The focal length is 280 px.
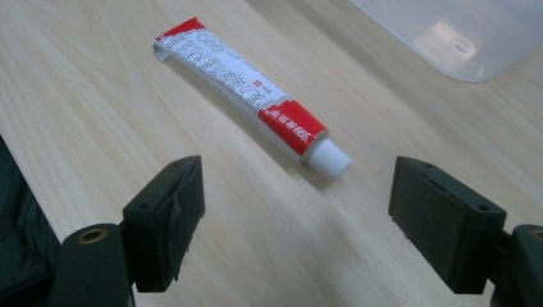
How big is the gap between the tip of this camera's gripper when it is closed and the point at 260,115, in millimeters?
34

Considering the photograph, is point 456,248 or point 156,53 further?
point 156,53

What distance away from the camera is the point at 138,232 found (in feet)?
0.209

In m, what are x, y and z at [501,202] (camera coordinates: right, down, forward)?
(0.118, 0.025, 0.142)

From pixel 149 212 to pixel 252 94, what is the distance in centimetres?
8.6

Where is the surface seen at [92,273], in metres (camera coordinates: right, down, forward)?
(-0.033, 0.022, 0.051)

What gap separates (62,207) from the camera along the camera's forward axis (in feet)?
0.419

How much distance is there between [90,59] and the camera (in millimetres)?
161

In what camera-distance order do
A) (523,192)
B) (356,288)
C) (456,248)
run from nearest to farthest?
(456,248), (356,288), (523,192)

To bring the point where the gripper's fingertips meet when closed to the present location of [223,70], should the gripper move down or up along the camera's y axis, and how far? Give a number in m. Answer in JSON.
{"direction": "up", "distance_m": 0.049}

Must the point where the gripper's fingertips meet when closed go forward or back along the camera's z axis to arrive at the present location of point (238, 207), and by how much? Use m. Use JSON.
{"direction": "forward", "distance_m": 0.020}

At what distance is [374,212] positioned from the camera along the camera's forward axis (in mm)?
136

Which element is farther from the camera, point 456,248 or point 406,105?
point 406,105

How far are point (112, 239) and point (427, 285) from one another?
0.425ft

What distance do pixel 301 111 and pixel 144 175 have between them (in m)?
0.082

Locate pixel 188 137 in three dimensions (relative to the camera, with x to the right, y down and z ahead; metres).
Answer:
(-0.043, -0.008, 0.145)

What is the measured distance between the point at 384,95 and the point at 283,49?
0.067 metres

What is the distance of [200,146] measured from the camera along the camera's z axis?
14.4 centimetres

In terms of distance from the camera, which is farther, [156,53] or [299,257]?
[156,53]

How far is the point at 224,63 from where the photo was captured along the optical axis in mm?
145

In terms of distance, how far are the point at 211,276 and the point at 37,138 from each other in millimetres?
113

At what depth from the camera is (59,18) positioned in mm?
171

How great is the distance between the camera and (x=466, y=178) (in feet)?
0.478

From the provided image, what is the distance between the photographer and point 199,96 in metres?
0.155

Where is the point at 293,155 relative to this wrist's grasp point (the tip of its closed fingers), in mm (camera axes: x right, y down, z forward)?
(2, -6, 19)

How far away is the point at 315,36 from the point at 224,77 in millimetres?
74

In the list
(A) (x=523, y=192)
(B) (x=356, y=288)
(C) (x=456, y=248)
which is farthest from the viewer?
(A) (x=523, y=192)
